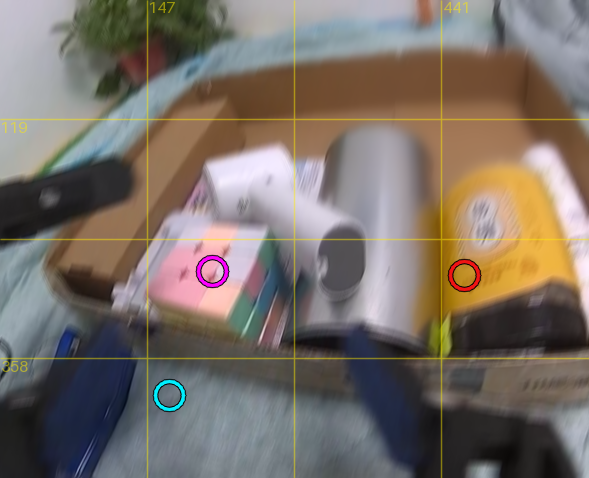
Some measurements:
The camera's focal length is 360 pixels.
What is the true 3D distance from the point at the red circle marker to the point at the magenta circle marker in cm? 12.5 cm.
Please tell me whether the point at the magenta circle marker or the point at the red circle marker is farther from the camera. The point at the magenta circle marker.
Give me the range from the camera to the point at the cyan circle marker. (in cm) 22.8 cm.
